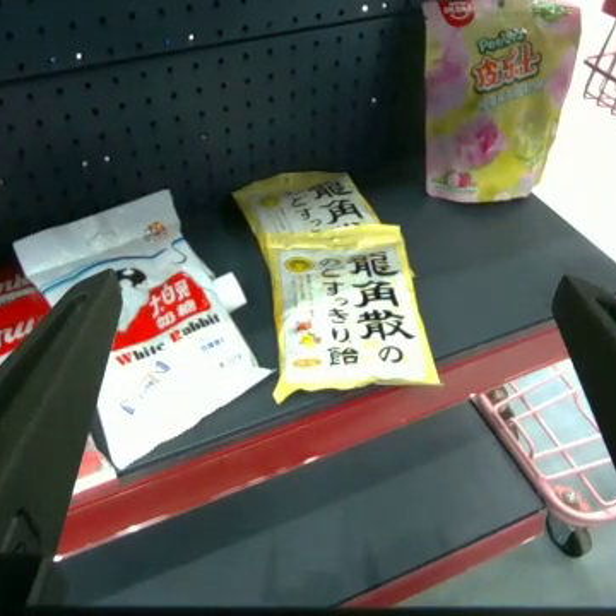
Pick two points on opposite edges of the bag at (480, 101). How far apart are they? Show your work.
Physical size ≈ 14.6 cm
Endpoints: (426, 101), (562, 101)
Apparent size = 562 − 426 = 136 px
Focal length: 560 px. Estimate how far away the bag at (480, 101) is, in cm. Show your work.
Distance from the camera = focal length × physical size ÷ apparent size = 560 × 14.6 ÷ 136 = 60.1 cm
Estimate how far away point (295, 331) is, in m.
0.464
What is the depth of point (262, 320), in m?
0.493
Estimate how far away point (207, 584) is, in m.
0.720
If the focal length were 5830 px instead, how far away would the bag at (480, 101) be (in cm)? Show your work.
Distance from the camera = focal length × physical size ÷ apparent size = 5830 × 14.6 ÷ 136 = 625.9 cm
